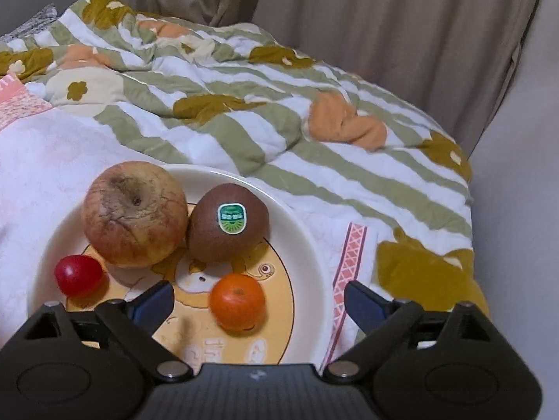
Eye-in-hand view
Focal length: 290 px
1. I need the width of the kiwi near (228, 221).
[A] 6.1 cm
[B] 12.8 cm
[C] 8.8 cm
A
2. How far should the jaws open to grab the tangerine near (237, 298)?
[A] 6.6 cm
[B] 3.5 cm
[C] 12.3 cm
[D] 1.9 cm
B
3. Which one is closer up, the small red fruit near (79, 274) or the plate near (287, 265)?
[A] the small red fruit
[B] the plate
A
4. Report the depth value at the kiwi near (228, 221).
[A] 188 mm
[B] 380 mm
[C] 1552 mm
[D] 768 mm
A
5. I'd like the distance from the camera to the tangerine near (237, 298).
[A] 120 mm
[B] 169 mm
B
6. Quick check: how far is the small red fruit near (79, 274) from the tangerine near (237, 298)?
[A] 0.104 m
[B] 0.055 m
A
